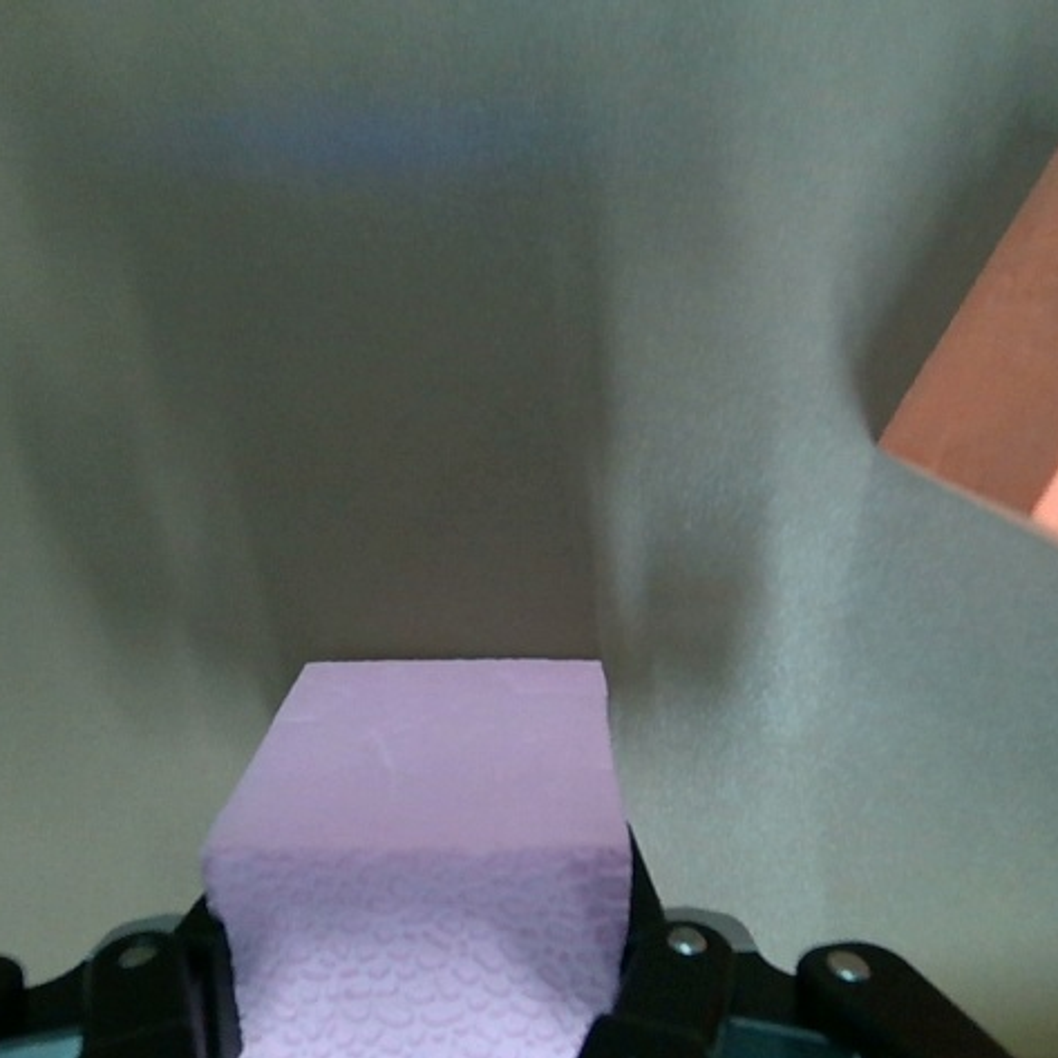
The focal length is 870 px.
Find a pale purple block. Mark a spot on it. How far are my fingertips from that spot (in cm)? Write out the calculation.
Where the fingertips would meet: pixel (442, 855), depth ≈ 16.4 cm
Pale purple block: pixel (417, 848), depth ≈ 11.2 cm
Ahead = object depth − fingertip depth = 11.2 − 16.4 = -5.2 cm
Right of the fingertips ≈ 0.0 cm
Down from the fingertips ≈ -2.0 cm
Total distance = √(ahead² + right² + down²) = √((-5.2)² + 0.0² + (-2.0)²) = 5.6 cm
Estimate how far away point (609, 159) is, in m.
0.151
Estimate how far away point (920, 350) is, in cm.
15.3
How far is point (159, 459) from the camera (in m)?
0.171
